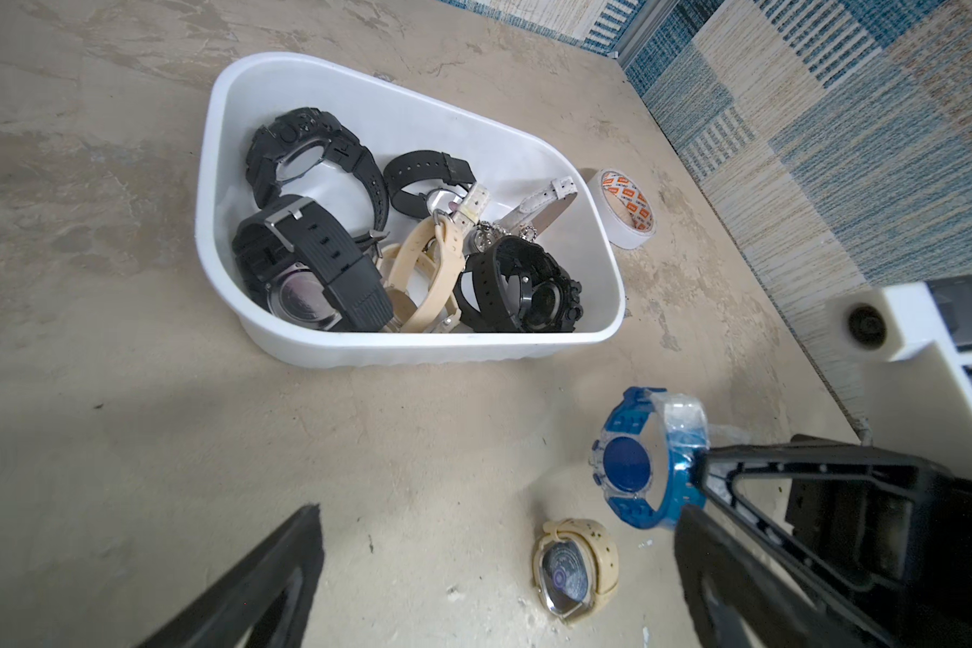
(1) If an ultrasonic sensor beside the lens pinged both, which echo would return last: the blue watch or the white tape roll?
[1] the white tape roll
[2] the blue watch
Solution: 1
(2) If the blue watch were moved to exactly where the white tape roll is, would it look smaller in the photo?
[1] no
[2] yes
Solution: 2
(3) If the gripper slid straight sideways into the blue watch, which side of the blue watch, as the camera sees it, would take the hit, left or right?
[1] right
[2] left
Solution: 2
